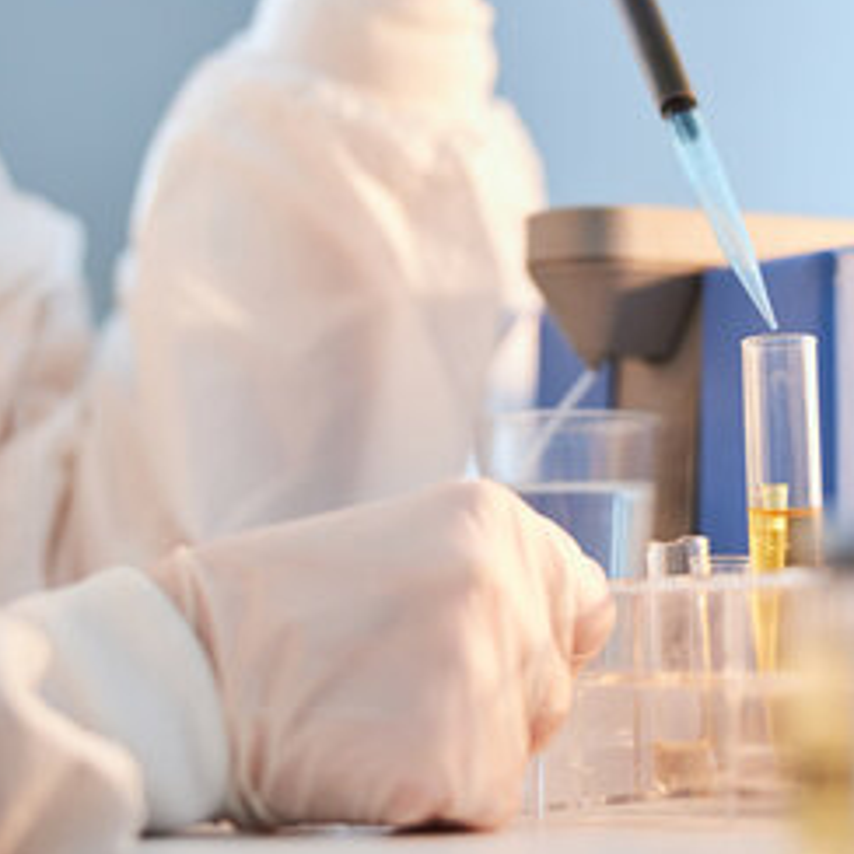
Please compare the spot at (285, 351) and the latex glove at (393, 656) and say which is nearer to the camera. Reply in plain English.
For the spot at (285, 351) versus the latex glove at (393, 656), closer to the camera is the latex glove at (393, 656).
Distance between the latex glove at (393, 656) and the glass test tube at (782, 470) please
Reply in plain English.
In the real scene, the latex glove at (393, 656) and the glass test tube at (782, 470) are separated by 18.4cm, point to point.
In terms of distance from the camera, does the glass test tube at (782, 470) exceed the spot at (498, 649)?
Yes.
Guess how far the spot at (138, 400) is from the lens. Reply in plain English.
Looking through the camera, the spot at (138, 400) is about 116.9cm away.
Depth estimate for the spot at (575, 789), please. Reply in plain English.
The estimated depth of the spot at (575, 789) from the camera is 74.6cm.
